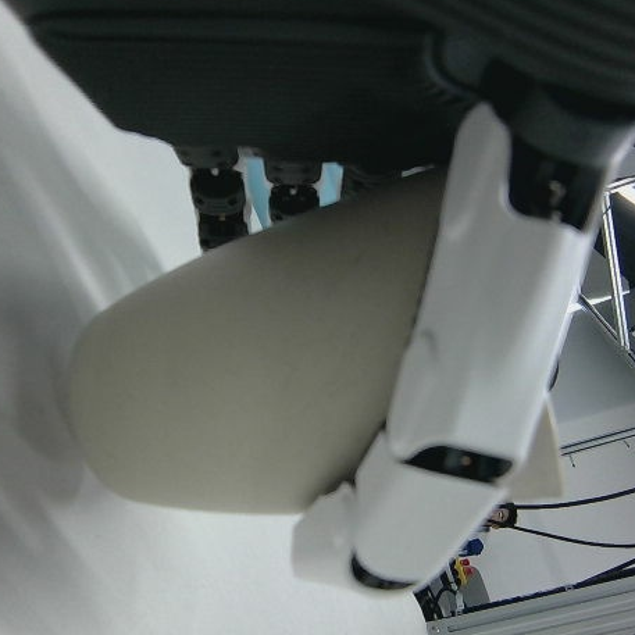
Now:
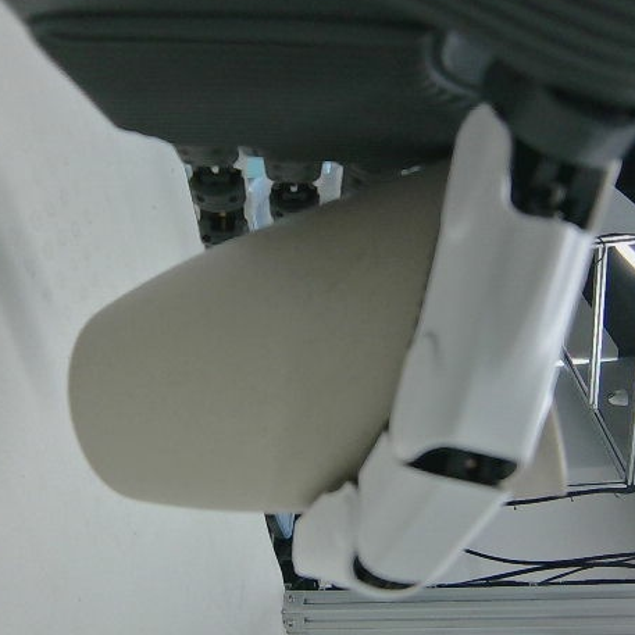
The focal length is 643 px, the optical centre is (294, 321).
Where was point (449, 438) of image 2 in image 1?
moved
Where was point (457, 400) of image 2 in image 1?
moved
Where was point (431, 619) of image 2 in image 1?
[576, 620]
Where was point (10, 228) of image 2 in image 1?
hidden
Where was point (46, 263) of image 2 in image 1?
hidden
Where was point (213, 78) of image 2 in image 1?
on the gripper
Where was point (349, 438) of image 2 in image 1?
moved
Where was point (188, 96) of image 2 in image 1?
on the gripper
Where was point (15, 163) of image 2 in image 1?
hidden
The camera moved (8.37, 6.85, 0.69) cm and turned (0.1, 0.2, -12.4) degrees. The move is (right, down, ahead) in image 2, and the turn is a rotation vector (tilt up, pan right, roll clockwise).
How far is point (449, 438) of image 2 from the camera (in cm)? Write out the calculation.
Same point in image 1: it moved, so can't triangulate
Depth by eye ~ 8.4 cm
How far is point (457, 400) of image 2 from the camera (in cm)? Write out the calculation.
Same point in image 1: it moved, so can't triangulate
Depth by eye ~ 8.2 cm
